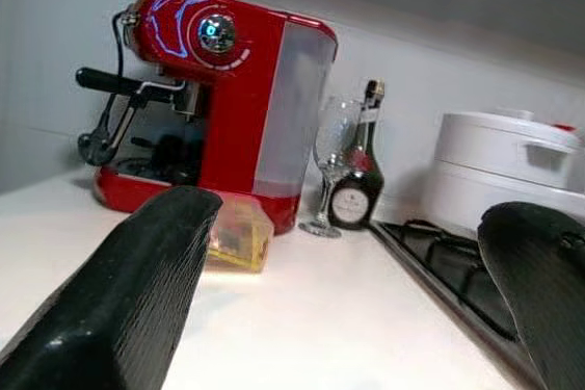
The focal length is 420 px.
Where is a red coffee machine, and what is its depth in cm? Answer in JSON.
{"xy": [245, 67], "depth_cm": 51.3}
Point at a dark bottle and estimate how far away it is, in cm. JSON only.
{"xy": [355, 195], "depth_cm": 67.1}
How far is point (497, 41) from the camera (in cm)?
82.6
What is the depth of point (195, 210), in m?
0.085
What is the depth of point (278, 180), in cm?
54.8
